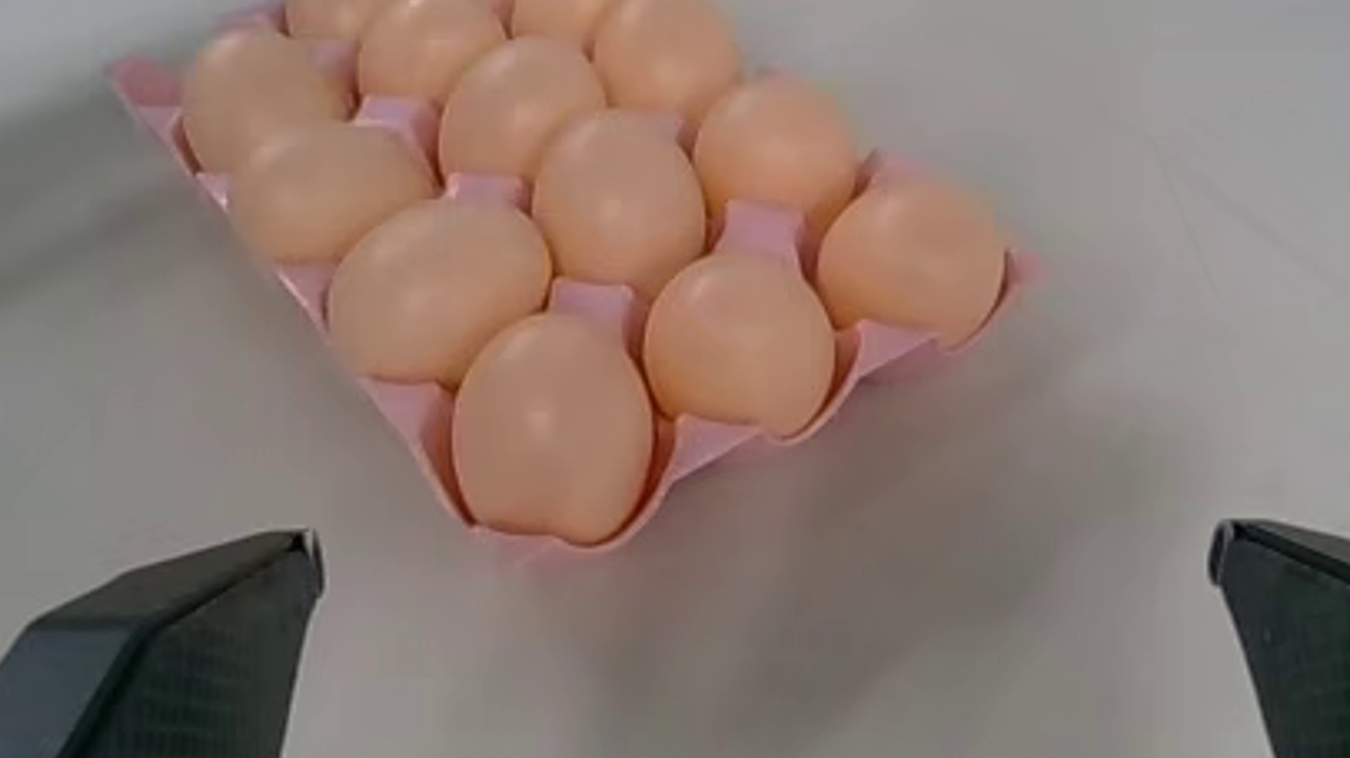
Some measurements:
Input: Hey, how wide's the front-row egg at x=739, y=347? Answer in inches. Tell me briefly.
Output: Maybe 1.5 inches.
